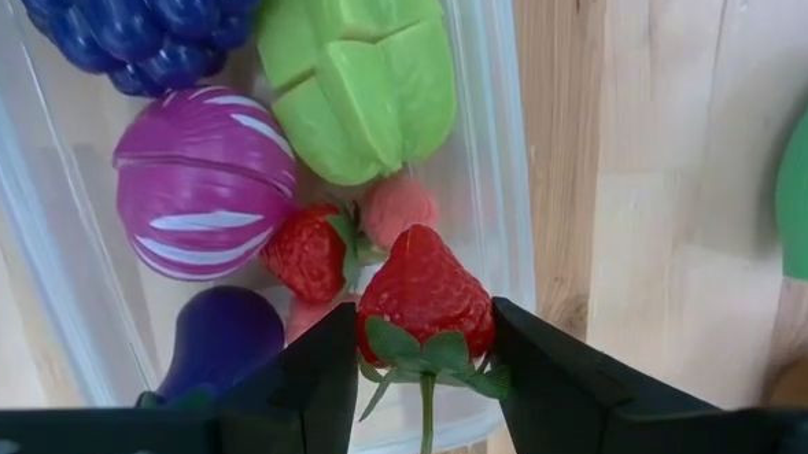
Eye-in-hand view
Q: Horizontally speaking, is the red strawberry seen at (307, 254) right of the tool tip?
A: Nope
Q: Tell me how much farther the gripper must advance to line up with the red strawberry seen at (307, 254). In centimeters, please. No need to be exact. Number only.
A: 3
